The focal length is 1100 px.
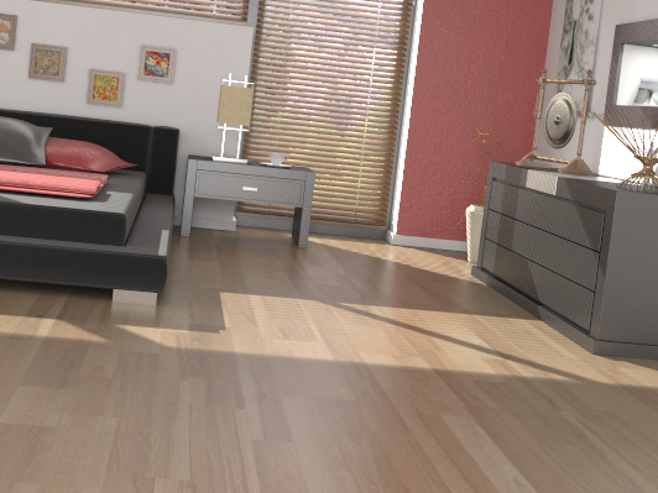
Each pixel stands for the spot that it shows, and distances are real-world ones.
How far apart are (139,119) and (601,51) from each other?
262 centimetres

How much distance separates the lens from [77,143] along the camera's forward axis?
570 cm

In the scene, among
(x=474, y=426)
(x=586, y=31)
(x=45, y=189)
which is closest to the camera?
(x=474, y=426)

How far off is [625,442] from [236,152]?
12.6 ft

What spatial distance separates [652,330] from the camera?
410 centimetres

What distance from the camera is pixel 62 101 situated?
6.23 metres

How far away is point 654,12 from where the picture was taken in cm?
515

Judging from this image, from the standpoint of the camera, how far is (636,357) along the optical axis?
409 cm

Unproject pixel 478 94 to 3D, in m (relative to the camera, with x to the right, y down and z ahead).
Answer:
(0.91, -0.93, 6.64)

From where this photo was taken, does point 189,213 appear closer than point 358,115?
Yes

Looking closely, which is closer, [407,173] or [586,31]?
[586,31]

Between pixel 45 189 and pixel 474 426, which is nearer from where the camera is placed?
pixel 474 426

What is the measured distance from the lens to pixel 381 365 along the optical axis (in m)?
3.51

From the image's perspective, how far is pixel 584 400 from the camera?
11.0 feet

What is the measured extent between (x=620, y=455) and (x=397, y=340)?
121cm

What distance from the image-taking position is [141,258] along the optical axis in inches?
157

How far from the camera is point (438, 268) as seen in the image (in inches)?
231

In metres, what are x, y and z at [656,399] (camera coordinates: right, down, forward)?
(1.02, 0.48, 3.47)

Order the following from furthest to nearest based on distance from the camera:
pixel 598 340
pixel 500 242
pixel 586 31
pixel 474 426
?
pixel 586 31 → pixel 500 242 → pixel 598 340 → pixel 474 426

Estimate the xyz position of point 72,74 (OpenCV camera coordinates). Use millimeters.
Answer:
(-1470, -985, 6218)

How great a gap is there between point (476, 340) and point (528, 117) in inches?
116

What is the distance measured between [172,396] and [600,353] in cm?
184

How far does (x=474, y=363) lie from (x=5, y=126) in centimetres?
299
